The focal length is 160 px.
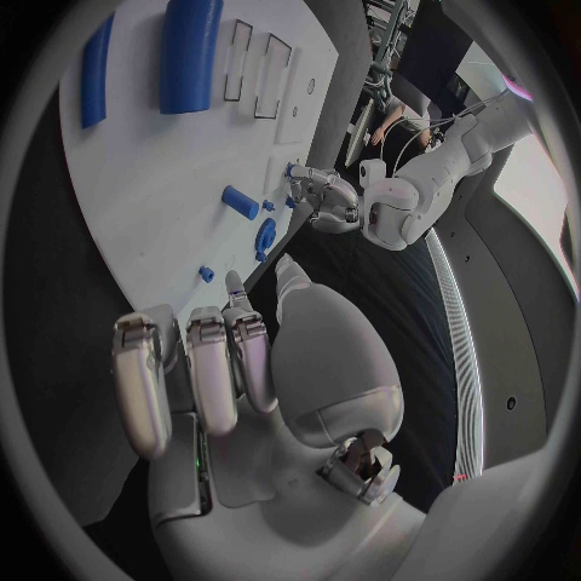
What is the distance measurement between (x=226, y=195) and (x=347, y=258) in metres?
1.199

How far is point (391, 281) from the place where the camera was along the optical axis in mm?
1299

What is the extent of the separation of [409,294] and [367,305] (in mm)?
689

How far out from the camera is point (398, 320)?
3.627 feet

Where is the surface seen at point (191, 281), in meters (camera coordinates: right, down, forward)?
(-0.105, -0.008, 0.163)

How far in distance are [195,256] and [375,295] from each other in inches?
49.25

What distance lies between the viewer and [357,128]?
3.830 ft

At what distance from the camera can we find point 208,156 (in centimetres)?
11.3

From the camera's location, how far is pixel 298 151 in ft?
0.851

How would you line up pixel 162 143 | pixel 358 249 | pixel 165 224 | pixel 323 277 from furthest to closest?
1. pixel 358 249
2. pixel 323 277
3. pixel 165 224
4. pixel 162 143

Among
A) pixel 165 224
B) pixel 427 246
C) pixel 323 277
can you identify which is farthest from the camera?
pixel 427 246

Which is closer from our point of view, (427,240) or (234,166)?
(234,166)

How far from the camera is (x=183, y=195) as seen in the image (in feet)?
0.353

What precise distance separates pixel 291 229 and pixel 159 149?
0.476 meters

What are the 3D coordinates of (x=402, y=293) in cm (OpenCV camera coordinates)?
(107.6, 2.0, 128.2)

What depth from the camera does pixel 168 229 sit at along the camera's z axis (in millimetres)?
108

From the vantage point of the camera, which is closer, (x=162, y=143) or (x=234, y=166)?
(x=162, y=143)

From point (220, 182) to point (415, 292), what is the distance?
1.881m

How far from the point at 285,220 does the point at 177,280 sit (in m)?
0.320

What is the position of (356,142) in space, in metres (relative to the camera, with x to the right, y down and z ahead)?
(0.703, -1.192, 1.282)

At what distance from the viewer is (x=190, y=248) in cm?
14.0

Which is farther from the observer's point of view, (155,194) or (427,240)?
(427,240)

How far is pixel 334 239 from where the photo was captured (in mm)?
1240
